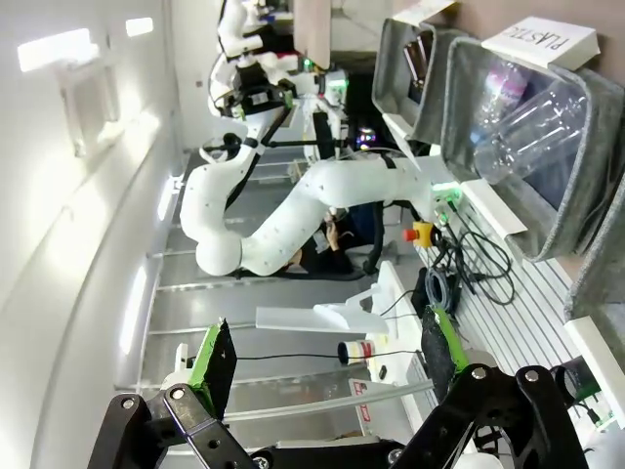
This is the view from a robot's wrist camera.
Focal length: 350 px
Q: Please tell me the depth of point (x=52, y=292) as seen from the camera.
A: Point (x=52, y=292) sits about 1.84 meters away.
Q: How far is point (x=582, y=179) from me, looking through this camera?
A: Depth: 0.28 meters.
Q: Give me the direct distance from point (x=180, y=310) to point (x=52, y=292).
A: 1.49 meters
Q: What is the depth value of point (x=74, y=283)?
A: 2.12 meters, roughly.
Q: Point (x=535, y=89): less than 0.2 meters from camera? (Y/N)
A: N
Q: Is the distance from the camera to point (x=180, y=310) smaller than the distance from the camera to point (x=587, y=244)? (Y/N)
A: N
